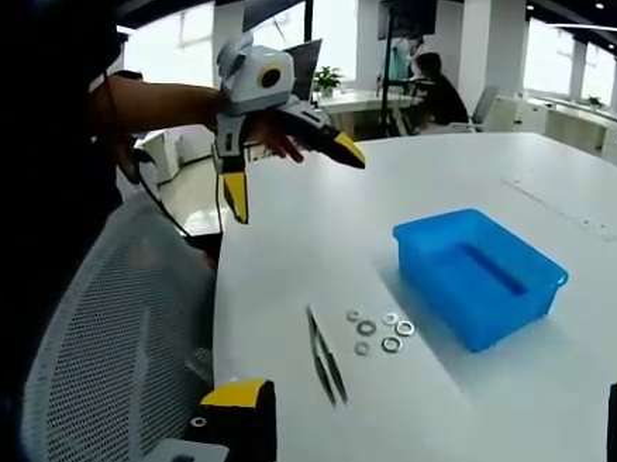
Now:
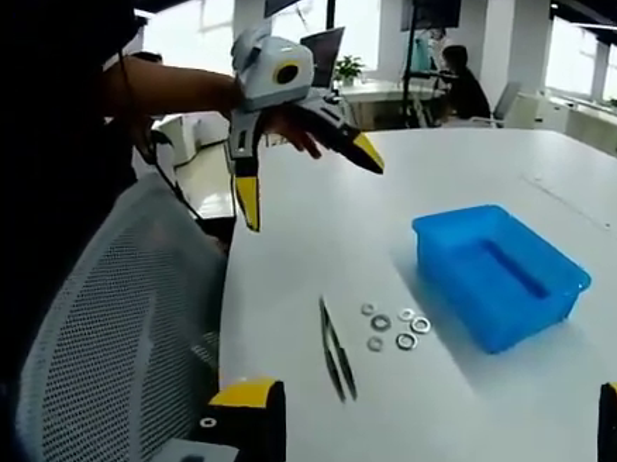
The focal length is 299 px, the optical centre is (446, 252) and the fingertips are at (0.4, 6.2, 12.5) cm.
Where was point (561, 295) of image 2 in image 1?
[539, 292]
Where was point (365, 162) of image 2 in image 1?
[347, 159]
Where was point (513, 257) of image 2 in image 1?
[493, 258]
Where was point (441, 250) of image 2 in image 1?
[422, 255]
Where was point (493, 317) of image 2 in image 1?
[475, 318]
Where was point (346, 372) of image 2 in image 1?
[335, 376]
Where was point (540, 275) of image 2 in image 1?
[519, 274]
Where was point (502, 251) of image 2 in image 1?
[482, 254]
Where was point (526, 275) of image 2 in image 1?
[506, 275]
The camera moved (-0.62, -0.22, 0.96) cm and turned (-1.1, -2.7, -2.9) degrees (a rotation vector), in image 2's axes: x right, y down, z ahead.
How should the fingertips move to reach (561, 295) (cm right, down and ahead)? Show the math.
Same point in image 1: (539, 292)
Lens distortion: small
Corrected for the turn = (539, 292) rotated by (1.1, 2.7, 2.9) degrees = (552, 292)
Shift in x = 552 - 561 = -9 px, too small to triangulate
Depth by eye ≈ 24.5 cm
Right of the camera ≈ 10.0 cm
Down from the camera ≈ 3.7 cm
From the fingertips = (right, down, depth) - fingertips = (10.0, 3.7, 24.5) - (0.4, 6.2, 12.5) = (9.6, -2.5, 12.0) cm
Is that point where the fingertips would close? no
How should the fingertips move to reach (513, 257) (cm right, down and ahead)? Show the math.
Same point in image 1: (493, 258)
Lens distortion: small
Corrected for the turn = (493, 258) rotated by (1.1, 2.7, 2.9) degrees = (507, 255)
Shift in x = 507 - 513 = -6 px, too small to triangulate
Depth by eye ≈ 36.0 cm
Right of the camera ≈ 8.2 cm
Down from the camera ≈ 0.5 cm
From the fingertips = (right, down, depth) - fingertips = (8.2, 0.5, 36.0) - (0.4, 6.2, 12.5) = (7.8, -5.7, 23.5) cm
Is that point where the fingertips would close? no
